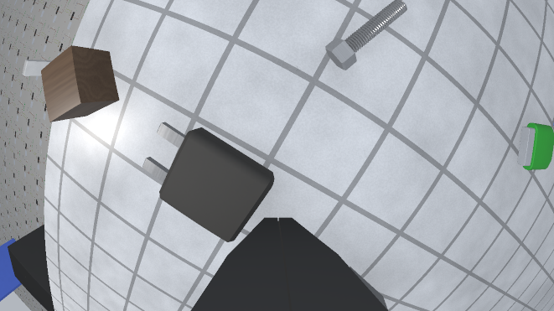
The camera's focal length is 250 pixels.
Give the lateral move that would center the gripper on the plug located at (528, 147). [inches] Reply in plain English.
Seen from the wrist camera, the plug located at (528, 147) is offset from the fingertips by 6 inches to the right.
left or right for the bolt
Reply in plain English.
In the photo, the bolt is found to the right of the gripper.
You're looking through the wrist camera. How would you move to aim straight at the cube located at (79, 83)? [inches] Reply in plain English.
The lateral and vertical move bringing the gripper in line with the cube located at (79, 83) is 4 inches to the left and 3 inches up.
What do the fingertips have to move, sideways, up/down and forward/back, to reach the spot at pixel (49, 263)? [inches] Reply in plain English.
I can touch the spot at pixel (49, 263) with my fingertips by moving 10 inches to the left, 4 inches down and 1 inch forward.
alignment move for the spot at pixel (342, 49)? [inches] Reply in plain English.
Along its own axes, the gripper should go toward the spot at pixel (342, 49) by 1 inch to the right and 3 inches up.
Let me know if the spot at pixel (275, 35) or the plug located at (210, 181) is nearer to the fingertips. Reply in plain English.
Between the spot at pixel (275, 35) and the plug located at (210, 181), the end effector is closest to the plug located at (210, 181).
